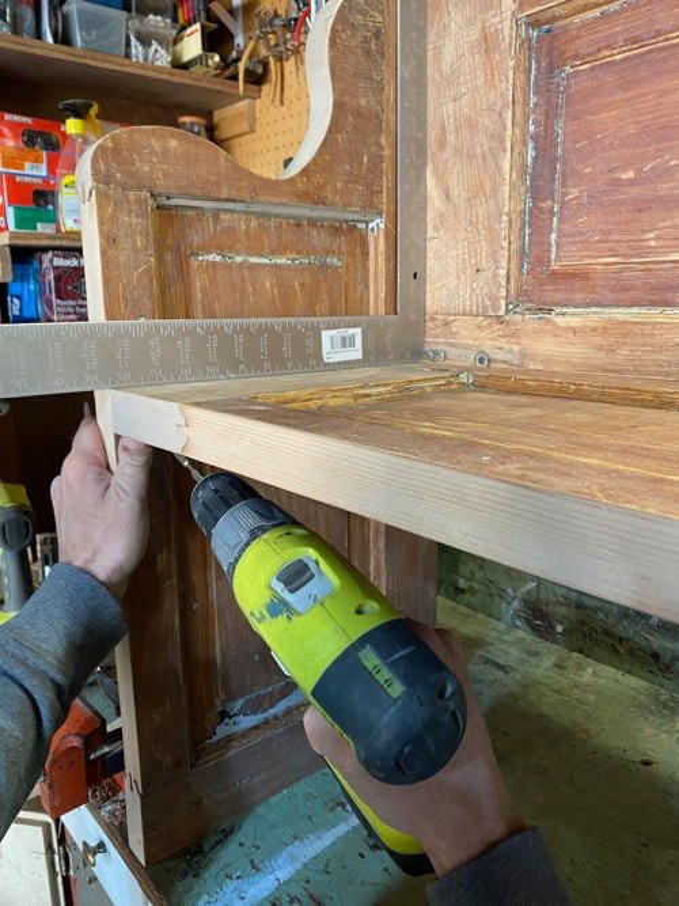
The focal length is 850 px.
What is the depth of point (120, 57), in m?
1.490
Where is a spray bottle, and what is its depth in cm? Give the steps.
Location: (71, 158)
Endpoints: (64, 231), (82, 99)
Span in the image = √((82 − 64)² + (231 − 99)²) = 133 px
Actual span ≈ 22.6 cm
Distance = focal length × actual span ÷ span in the image = 850 × 22.6 ÷ 133 = 144.4 cm
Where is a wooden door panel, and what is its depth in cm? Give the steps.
Location: (258, 266)
Endpoints: (158, 261), (367, 269)
Span in the image = √((367 − 158)² + (269 − 261)²) = 209 px
Actual span ≈ 21.8 cm
Distance = focal length × actual span ÷ span in the image = 850 × 21.8 ÷ 209 = 88.7 cm
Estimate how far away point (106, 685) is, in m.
1.087
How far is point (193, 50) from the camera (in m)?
1.578
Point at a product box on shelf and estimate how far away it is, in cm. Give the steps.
Location: (61, 285)
Endpoints: (57, 251), (67, 319)
Span in the image = √((67 − 57)² + (319 − 251)²) = 69 px
Actual span ≈ 12.0 cm
Distance = focal length × actual span ÷ span in the image = 850 × 12.0 ÷ 69 = 147.8 cm
